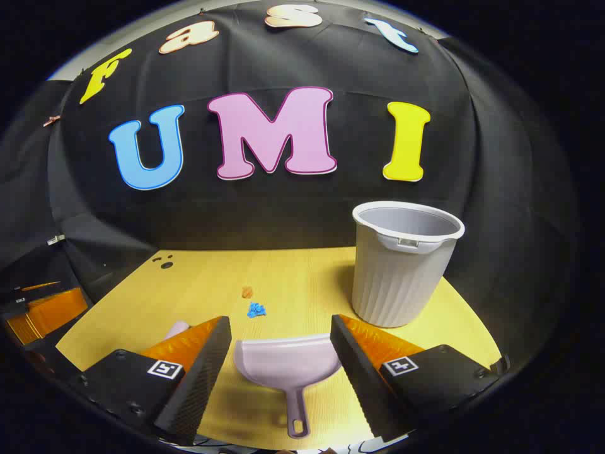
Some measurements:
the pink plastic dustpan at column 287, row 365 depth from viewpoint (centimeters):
28
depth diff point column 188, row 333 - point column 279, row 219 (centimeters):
-63
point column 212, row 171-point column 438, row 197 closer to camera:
point column 212, row 171
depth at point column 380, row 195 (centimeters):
72
